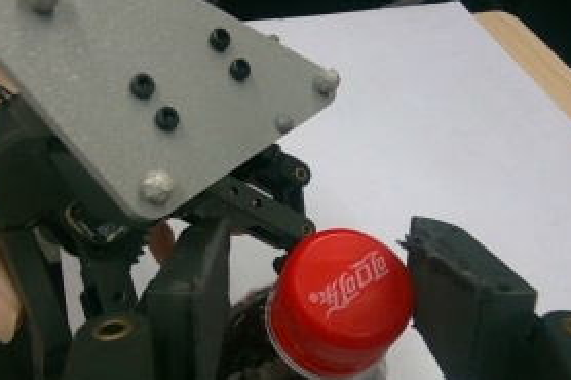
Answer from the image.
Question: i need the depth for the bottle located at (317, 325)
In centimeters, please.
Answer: 10.0

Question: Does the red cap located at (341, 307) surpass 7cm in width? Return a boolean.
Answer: False

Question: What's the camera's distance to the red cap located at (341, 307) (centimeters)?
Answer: 10.3

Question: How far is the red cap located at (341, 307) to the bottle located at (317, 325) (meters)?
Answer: 0.008

